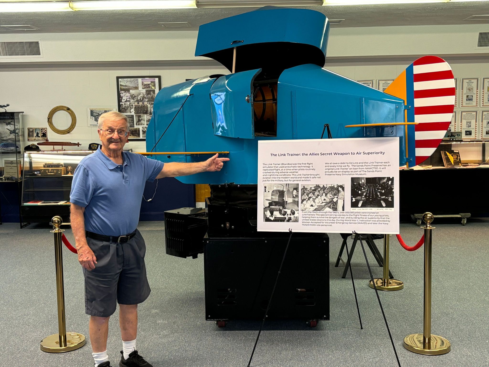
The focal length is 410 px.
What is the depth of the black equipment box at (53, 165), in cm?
669.5
